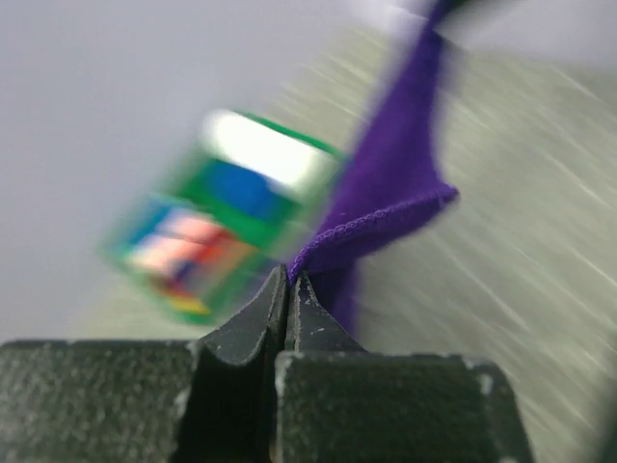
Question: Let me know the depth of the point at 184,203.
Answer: 69.0 cm

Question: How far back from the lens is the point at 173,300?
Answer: 58.4 cm

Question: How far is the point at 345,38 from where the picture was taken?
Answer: 90.3 cm

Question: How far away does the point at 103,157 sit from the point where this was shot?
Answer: 58.6 cm

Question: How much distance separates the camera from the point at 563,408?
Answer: 42.6 cm

